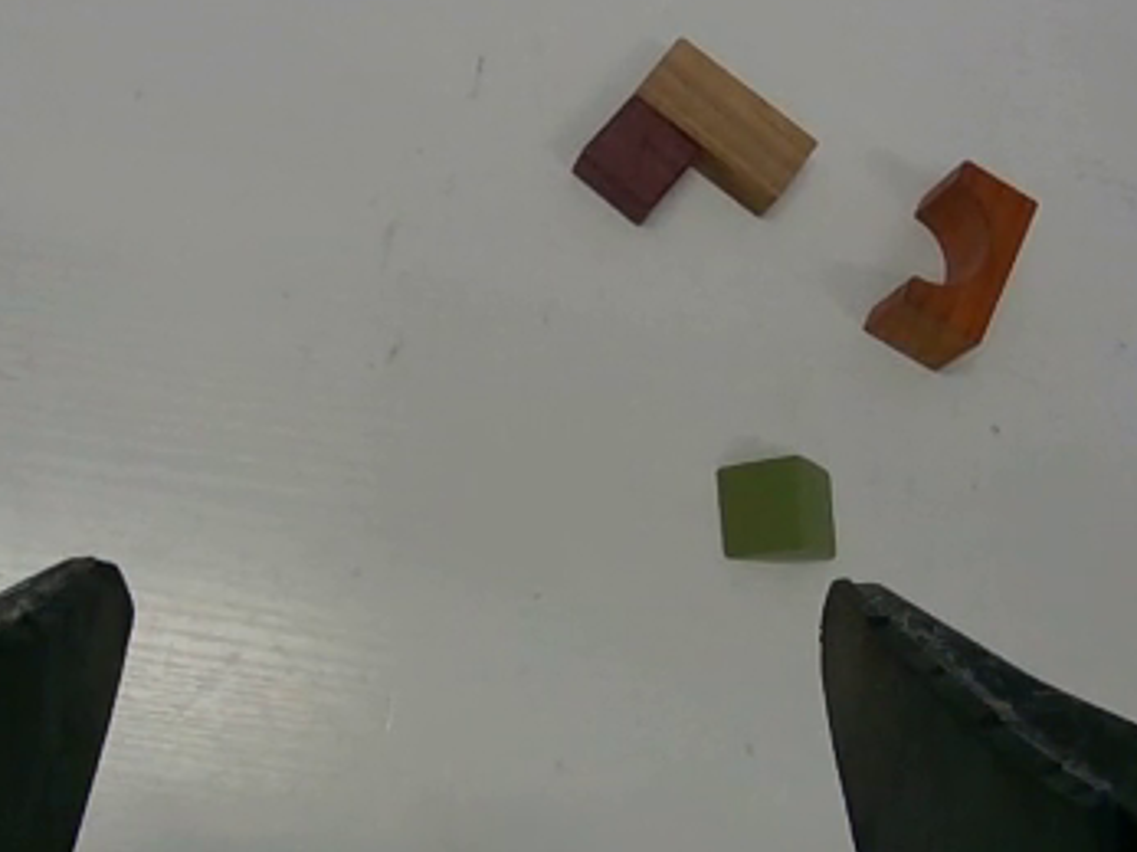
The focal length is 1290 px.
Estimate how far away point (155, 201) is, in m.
0.394
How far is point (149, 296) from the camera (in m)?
0.386
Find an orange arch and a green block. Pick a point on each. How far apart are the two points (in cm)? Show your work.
Orange arch: pixel (955, 263), depth ≈ 44.2 cm
Green block: pixel (771, 512), depth ≈ 40.0 cm
Gap across the image ≈ 11.0 cm
Depth gap = 44.2 − 40.0 = 4.2 cm
Distance = √(gap across the image² + depth gap²) = √(11.0² + 4.2²) = 11.8 cm
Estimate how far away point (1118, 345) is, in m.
0.455
